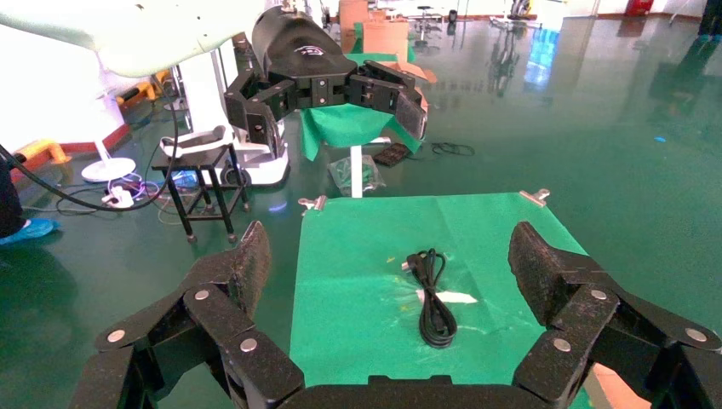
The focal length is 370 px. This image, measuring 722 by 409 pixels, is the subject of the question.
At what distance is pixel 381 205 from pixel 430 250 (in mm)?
214

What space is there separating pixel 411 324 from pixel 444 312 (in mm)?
58

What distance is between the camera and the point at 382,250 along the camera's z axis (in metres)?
0.780

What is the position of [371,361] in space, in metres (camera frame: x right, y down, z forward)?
(0.012, 0.233, 0.565)

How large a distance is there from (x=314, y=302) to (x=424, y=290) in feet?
0.652

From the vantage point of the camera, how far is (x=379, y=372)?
21.66 inches

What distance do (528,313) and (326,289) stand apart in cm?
35.9

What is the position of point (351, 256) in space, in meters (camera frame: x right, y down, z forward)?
(-0.025, 0.097, 0.763)

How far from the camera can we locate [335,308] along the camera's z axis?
0.650 m

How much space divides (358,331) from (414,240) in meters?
0.263

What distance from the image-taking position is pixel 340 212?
89.0cm

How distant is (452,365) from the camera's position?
0.559 meters

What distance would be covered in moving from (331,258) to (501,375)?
37.2 centimetres

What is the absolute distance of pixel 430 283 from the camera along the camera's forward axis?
0.680 meters

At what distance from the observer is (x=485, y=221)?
2.843 feet

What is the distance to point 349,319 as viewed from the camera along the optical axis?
2.065 feet

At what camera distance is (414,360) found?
56.7 centimetres

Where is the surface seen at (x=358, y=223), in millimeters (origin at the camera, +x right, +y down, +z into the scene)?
(-13, 35, 856)
